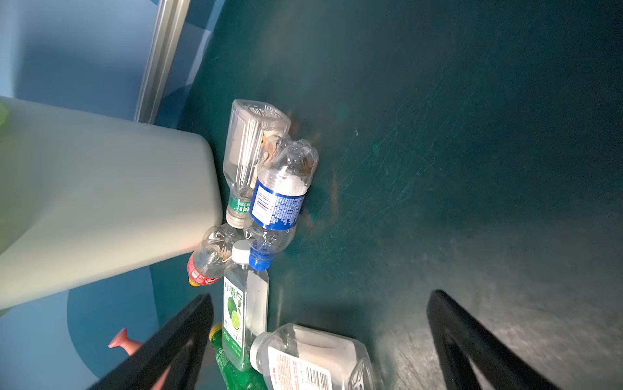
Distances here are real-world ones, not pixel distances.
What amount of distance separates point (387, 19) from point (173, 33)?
0.334 meters

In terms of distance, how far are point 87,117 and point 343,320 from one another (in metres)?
0.395

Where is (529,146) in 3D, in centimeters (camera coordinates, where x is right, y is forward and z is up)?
(13.3, 13.5, 1.8)

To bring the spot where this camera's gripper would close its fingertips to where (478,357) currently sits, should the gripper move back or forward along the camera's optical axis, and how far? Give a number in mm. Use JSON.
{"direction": "back", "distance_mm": 31}

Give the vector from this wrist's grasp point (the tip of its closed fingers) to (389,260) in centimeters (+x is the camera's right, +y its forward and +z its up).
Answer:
(6.8, 10.1, -1.8)

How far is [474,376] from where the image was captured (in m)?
0.063

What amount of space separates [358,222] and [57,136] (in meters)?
0.349

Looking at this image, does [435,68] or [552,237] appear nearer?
[552,237]

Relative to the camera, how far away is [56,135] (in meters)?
0.249

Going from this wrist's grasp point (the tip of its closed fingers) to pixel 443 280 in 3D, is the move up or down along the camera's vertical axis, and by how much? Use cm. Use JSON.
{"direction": "down", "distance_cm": 2.3}

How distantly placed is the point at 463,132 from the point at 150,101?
50.4 centimetres

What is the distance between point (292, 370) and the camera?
0.216 m

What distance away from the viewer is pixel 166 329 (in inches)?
3.00

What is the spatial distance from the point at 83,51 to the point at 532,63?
22.69 inches

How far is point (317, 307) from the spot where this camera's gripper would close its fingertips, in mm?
180

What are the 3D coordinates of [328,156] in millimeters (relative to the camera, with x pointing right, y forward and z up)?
(15, 238, 23)

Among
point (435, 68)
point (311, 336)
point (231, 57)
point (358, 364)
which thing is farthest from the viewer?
point (231, 57)

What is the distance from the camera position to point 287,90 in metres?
0.278

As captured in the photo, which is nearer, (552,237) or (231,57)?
(552,237)

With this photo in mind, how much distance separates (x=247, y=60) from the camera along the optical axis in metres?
0.337

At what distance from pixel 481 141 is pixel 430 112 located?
0.040 meters

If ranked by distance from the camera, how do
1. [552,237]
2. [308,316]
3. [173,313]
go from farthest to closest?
[173,313] → [308,316] → [552,237]

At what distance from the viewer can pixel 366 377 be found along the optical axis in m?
0.199

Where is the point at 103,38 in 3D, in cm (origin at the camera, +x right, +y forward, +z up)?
(-34.5, 35.5, 21.4)

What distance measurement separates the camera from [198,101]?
1.499ft

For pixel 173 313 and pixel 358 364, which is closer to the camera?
pixel 358 364

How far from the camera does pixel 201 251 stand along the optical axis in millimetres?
320
